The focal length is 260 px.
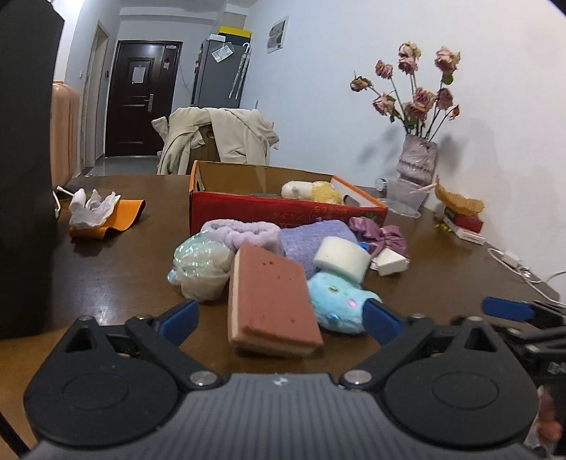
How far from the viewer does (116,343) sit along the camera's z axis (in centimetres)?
7.8

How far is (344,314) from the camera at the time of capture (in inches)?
9.16

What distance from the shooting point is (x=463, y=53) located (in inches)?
24.34

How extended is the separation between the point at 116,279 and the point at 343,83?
1.453 m

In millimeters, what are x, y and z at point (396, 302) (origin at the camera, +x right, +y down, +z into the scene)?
(149, 87, 313)

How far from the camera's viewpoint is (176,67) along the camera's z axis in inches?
141.48

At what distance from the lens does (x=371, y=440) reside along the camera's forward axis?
3.7cm

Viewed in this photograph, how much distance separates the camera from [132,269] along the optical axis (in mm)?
275

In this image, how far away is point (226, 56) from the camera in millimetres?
2501

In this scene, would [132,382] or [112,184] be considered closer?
[132,382]

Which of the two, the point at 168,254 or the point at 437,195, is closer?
the point at 168,254

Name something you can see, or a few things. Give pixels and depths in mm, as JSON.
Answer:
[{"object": "red cardboard box", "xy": [283, 208], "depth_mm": 381}, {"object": "white sponge block", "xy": [341, 258], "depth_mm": 263}, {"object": "light blue plush toy", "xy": [339, 304], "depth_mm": 237}, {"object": "pink-brown sponge", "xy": [272, 300], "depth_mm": 207}]

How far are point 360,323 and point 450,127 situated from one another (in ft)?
2.898

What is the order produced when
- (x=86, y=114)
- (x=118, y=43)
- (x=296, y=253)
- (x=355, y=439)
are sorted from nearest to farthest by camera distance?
(x=355, y=439) → (x=296, y=253) → (x=86, y=114) → (x=118, y=43)

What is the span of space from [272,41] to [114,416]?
2.716 meters

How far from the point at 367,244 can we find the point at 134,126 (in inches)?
185.19

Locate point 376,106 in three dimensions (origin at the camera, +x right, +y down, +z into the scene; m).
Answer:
(0.313, -0.429, 0.760)

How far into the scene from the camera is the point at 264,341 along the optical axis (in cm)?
18.5
